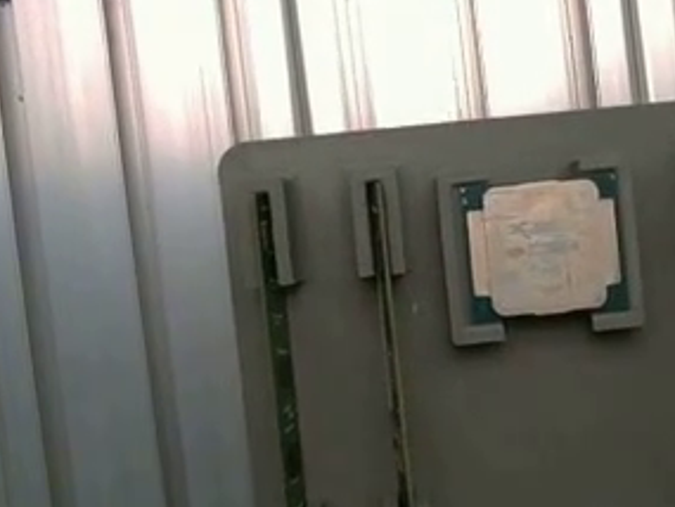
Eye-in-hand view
Q: Point to the square silver processor. If something is missing from the image, reply None.
A: x=543, y=249
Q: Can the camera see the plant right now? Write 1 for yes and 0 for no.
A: 0
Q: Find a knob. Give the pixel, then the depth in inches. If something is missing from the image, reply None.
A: None
